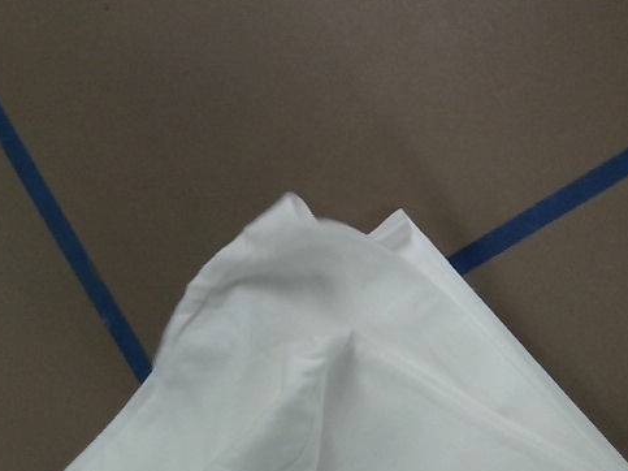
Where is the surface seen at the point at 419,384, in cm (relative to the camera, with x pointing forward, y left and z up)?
(24.9, -4.4, -6.2)

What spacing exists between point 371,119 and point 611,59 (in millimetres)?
102

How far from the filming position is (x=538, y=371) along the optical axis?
24.2cm

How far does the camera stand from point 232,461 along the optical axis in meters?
0.26

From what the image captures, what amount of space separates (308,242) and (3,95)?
0.16m

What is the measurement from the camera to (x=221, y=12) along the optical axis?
27.4cm

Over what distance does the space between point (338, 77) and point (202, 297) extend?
11.4 cm

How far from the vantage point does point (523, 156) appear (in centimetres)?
24.9

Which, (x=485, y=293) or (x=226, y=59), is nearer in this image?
(x=485, y=293)

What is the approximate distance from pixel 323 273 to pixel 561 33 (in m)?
0.14

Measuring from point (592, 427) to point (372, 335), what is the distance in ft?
0.31

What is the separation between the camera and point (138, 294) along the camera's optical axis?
0.28m

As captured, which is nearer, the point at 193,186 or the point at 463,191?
the point at 463,191

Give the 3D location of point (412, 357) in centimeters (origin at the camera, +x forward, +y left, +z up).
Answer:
(25.0, -4.1, -5.1)

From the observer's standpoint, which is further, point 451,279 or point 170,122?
point 170,122

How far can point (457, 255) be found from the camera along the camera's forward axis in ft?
0.83

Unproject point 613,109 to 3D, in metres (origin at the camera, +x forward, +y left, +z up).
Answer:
(0.243, -0.123, 0.052)

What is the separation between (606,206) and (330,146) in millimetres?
118

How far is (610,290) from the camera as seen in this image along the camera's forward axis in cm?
24.1

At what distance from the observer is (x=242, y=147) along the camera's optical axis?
0.886 ft

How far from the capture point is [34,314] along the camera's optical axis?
0.936 ft
